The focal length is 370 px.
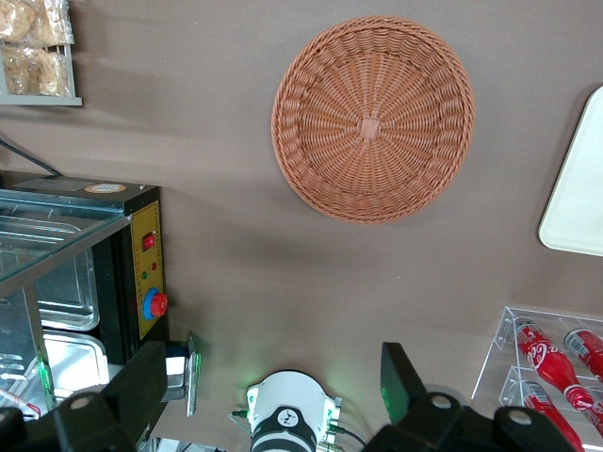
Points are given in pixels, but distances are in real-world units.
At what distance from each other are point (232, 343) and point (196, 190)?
32.2cm

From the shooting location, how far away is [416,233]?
2.087 feet

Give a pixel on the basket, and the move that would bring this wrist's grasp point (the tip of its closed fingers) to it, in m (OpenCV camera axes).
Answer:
[374,119], offset (0.122, -0.228, 0.408)

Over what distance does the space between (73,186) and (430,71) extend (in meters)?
0.585

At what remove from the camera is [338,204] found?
59.0cm

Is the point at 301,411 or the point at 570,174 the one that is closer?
the point at 570,174

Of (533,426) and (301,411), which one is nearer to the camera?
(533,426)

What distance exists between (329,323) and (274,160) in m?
0.329

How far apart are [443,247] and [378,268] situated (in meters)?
0.119

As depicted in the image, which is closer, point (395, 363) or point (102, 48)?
point (395, 363)

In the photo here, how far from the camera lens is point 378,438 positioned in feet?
0.275

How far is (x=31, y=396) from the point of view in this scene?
0.457 metres

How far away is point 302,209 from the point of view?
2.104ft

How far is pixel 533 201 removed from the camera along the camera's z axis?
1.971 feet

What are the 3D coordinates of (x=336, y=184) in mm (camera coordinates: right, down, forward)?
(54, -78, 605)

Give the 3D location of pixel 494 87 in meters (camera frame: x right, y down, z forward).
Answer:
(0.288, -0.218, 0.550)

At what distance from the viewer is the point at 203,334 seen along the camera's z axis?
749 millimetres

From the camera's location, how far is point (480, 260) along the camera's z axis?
0.643 meters
